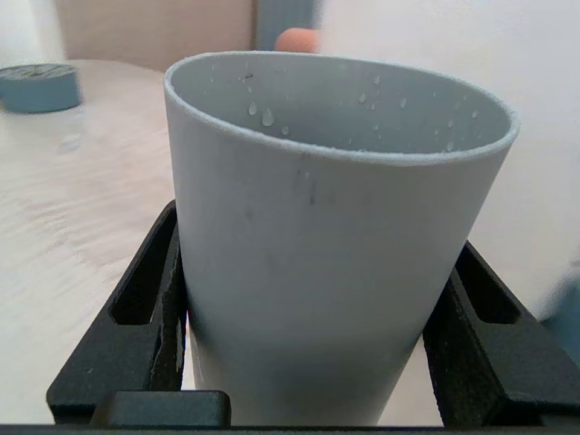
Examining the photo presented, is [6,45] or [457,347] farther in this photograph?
[6,45]

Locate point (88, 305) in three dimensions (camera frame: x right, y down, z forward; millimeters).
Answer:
(-153, 67, 288)

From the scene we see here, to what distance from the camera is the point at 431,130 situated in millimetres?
113

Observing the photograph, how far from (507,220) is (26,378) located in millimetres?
306

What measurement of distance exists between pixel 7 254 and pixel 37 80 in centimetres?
43.4

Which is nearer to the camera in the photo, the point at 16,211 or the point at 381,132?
the point at 381,132

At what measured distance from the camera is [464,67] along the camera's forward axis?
208 mm

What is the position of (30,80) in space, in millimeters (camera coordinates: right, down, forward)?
(-433, -229, 627)

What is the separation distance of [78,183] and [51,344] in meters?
0.265

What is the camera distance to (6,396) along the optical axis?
21.5 centimetres

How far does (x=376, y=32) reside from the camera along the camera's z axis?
22.5 cm

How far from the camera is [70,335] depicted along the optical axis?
0.851 ft

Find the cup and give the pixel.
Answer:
(321, 241)

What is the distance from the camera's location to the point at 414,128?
0.389ft

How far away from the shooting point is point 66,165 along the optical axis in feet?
1.651

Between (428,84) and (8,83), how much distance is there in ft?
2.436

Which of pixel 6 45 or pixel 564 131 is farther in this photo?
pixel 6 45

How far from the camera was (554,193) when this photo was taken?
0.239m
